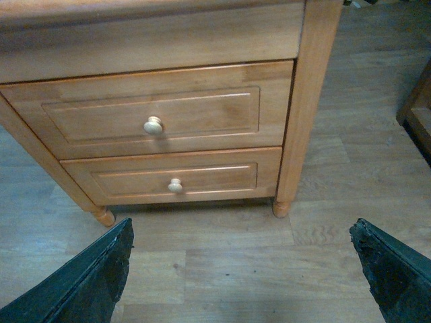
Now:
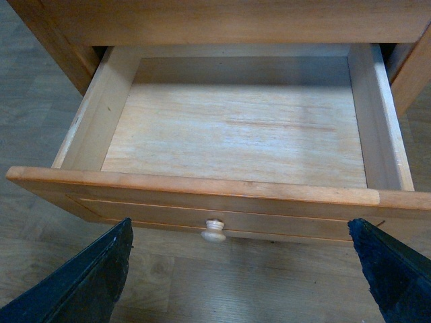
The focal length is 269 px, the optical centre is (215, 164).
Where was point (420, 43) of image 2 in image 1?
[299, 57]
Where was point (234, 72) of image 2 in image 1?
hidden
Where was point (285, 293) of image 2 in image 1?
out of view
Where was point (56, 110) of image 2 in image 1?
[3, 164]
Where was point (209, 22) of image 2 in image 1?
[117, 52]
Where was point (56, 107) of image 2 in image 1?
[4, 161]
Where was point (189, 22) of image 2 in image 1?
[99, 53]
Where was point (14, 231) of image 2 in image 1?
out of view
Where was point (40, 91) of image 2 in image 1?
out of view
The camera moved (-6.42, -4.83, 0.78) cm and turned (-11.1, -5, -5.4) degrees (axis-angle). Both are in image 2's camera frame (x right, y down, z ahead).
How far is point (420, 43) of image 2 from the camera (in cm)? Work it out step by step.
Match in image 1: (299, 57)
Lens distortion: small
Without the rotation = (299, 57) rotated by (11.1, 5, 5.4) degrees = (350, -3)
Disparity in x = 350 - 420 = -70 px
Pixels from centre = 350 - 215 = 135 px
Depth = (focal length · move right - pixels from centre · move ahead) / disparity = (269 · (-6.42) - 135 · 0.78) / (-70) = (-1726.98 - 105.3) / (-70) = -1832.28 / (-70) = 26.2 cm
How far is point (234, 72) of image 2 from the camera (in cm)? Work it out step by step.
Match in image 1: hidden, so can't triangulate
Depth ≈ 40.5 cm
